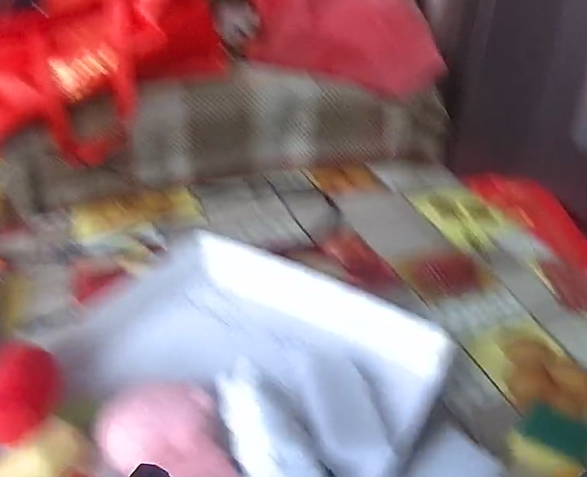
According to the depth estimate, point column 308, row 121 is 0.744 meters from the camera.
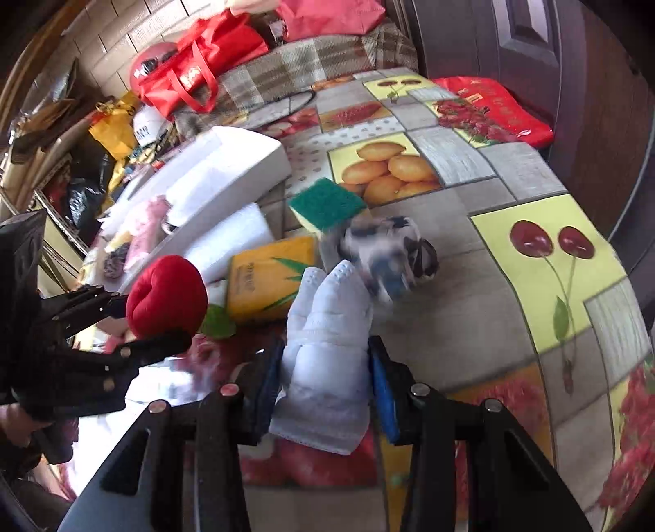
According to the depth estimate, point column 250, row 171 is 0.236 meters from the camera.
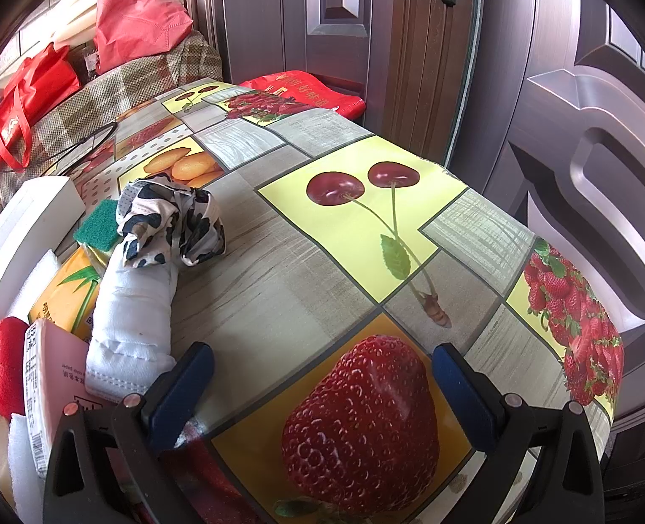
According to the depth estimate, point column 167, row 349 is 0.091 meters from the camera.
